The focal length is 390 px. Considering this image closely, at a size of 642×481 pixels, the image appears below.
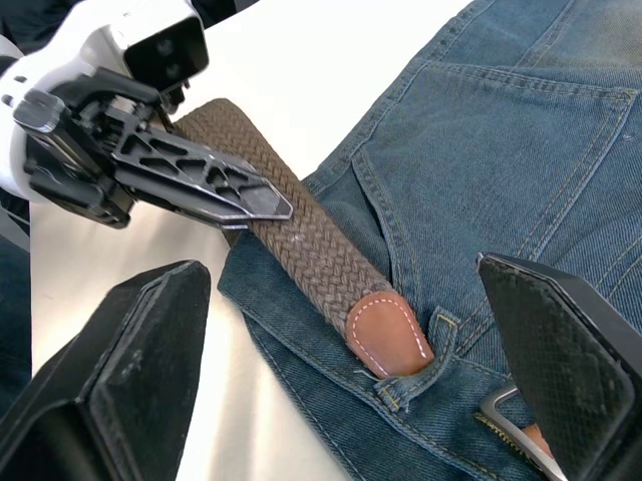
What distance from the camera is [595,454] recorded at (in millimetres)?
62

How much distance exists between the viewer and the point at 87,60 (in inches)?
6.80

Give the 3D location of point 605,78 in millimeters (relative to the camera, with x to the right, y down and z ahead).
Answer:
(193, -106, 265)

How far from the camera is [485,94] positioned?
0.292 m

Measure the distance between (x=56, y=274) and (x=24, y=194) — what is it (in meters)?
0.150

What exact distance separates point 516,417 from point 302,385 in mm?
93

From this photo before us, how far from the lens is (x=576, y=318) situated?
65mm

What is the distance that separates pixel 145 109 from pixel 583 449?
0.618ft

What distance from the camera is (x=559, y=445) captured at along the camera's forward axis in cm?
7.0

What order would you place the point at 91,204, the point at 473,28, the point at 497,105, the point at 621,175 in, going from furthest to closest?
the point at 473,28
the point at 497,105
the point at 621,175
the point at 91,204

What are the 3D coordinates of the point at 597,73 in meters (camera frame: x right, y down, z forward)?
(0.191, -0.112, 0.271)

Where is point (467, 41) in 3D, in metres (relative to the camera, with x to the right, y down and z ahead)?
(0.126, -0.167, 0.338)

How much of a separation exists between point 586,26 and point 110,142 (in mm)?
359

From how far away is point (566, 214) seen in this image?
0.694 ft

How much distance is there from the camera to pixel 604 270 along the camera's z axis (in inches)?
7.16

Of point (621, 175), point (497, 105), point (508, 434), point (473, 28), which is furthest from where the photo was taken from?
point (473, 28)

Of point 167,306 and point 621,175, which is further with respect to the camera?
point 621,175

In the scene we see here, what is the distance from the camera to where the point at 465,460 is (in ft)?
0.474

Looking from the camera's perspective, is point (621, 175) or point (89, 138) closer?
point (89, 138)

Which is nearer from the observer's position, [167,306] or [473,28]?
[167,306]

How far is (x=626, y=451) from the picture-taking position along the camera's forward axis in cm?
5.8

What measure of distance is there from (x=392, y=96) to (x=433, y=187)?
110 millimetres

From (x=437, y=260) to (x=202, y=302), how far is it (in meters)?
0.147
